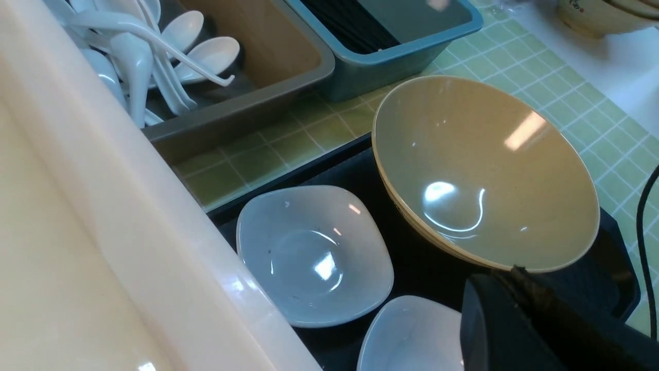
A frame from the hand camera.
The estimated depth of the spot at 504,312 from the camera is 9.4cm.
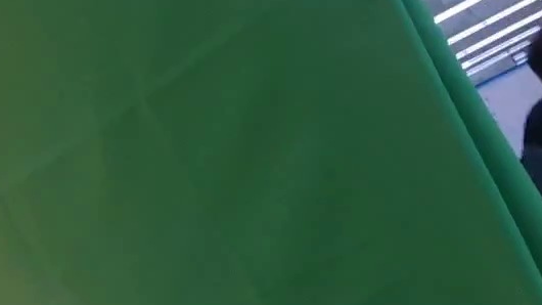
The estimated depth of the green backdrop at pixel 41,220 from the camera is 68.0cm.
